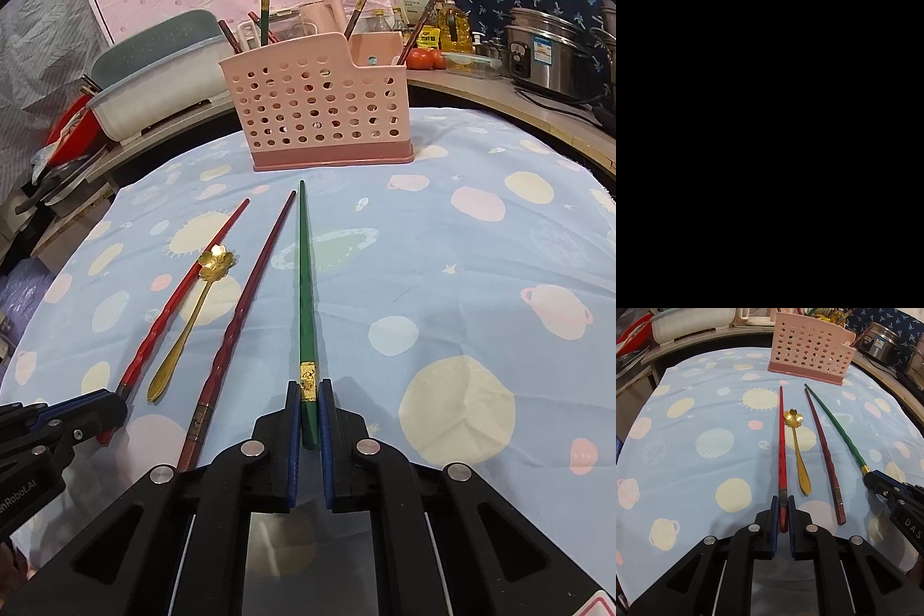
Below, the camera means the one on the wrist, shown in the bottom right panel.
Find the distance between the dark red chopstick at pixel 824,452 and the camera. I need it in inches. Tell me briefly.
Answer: The dark red chopstick at pixel 824,452 appears at a camera distance of 6.7 inches.
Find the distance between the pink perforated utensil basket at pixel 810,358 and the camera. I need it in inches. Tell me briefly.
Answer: The pink perforated utensil basket at pixel 810,358 appears at a camera distance of 9.7 inches.
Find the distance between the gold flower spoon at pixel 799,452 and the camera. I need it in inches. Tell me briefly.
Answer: The gold flower spoon at pixel 799,452 appears at a camera distance of 6.6 inches.
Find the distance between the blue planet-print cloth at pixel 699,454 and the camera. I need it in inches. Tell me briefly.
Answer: The blue planet-print cloth at pixel 699,454 appears at a camera distance of 6.1 inches.
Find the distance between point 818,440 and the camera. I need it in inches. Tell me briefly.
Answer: Point 818,440 appears at a camera distance of 7.2 inches.
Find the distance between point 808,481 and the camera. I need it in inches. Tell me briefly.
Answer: Point 808,481 appears at a camera distance of 5.7 inches.
